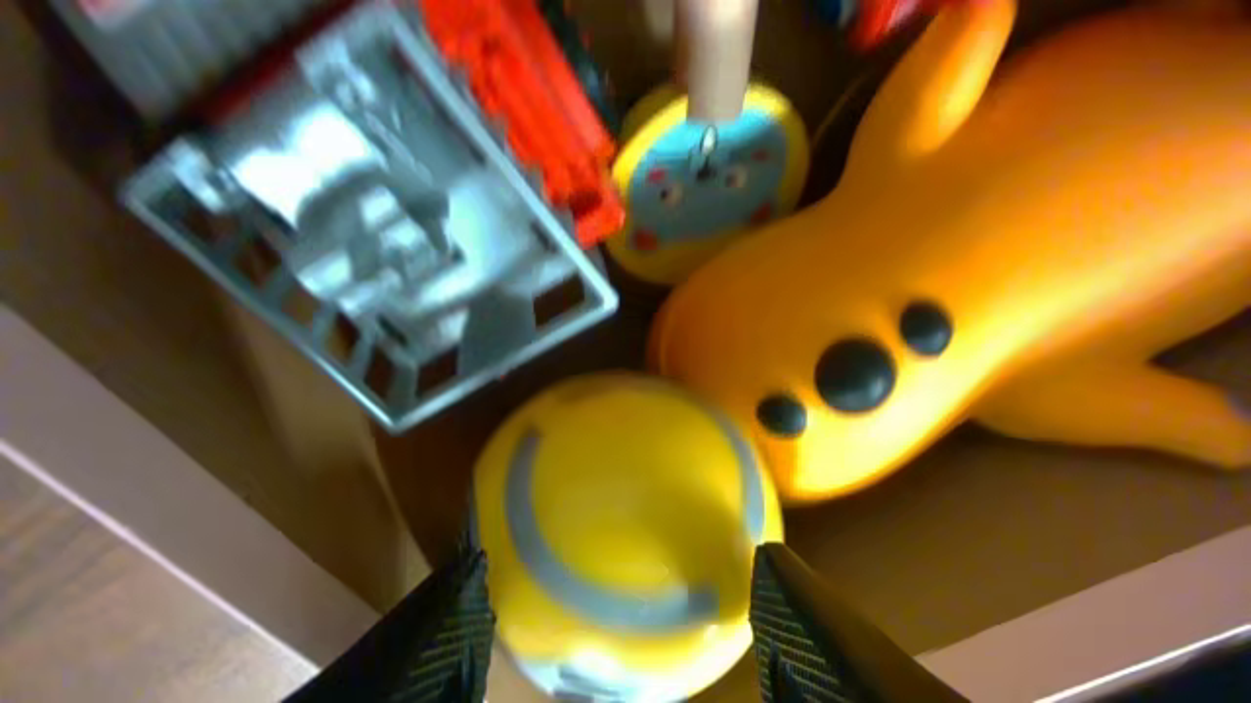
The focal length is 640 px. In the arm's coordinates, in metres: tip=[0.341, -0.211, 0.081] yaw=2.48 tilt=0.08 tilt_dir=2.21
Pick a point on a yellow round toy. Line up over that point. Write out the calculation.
Yellow round toy: at (622, 489)
Spot straight below the gripper: (621, 577)
Gap right in the image: about 0.001 m
Gap up in the image: about 0.012 m
Image right, in the arm's axes = (cos(yaw), sin(yaw)) = (cos(2.48), sin(2.48)) = (-0.789, 0.614)
Image up, in the arm's axes = (-sin(yaw), cos(yaw)) = (-0.614, -0.789)
Move = gap right * image right + gap up * image up = 0.001 * (-0.789, 0.614) + 0.012 * (-0.614, -0.789) = (-0.008, -0.009) m
Target = tip + move = (0.341, -0.211) + (-0.008, -0.009) = (0.333, -0.220) m
Length of the move = sqrt((-0.008)^2 + (-0.009)^2) = 0.012 m
Already lined up (within 0.02 m)? 0.012 < 0.02, so yes
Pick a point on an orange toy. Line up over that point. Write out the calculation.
Orange toy: at (1019, 252)
Spot straight below the gripper: (621, 577)
Gap right in the image: about 0.070 m
Gap up in the image: about 0.040 m
Image right, in the arm's axes = (cos(yaw), sin(yaw)) = (cos(2.48), sin(2.48)) = (-0.789, 0.614)
Image up, in the arm's axes = (-sin(yaw), cos(yaw)) = (-0.614, -0.789)
Move = gap right * image right + gap up * image up = 0.070 * (-0.789, 0.614) + 0.040 * (-0.614, -0.789) = (-0.080, 0.011) m
Target = tip + move = (0.341, -0.211) + (-0.080, 0.011) = (0.261, -0.200) m
Length of the move = sqrt((-0.080)^2 + 0.011^2) = 0.081 m
Already lined up (within 0.02 m)? 0.081 >= 0.02, so no
